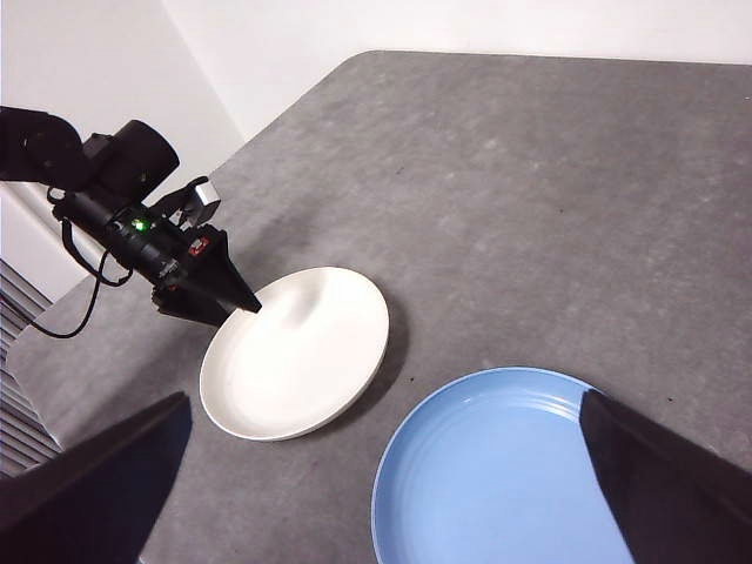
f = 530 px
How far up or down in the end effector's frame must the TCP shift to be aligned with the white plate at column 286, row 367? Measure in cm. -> Down 19.8 cm
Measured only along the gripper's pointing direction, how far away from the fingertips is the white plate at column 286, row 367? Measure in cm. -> 35.3 cm
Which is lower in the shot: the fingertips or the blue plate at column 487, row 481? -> The blue plate at column 487, row 481
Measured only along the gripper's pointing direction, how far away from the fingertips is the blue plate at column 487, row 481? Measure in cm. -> 20.3 cm
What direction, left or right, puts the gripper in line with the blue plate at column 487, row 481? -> Right
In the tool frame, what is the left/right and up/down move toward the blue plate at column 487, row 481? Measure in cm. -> Right 7.3 cm / down 20.4 cm
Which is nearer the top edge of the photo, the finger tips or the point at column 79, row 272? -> The point at column 79, row 272
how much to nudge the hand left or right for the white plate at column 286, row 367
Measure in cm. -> Left 9.8 cm
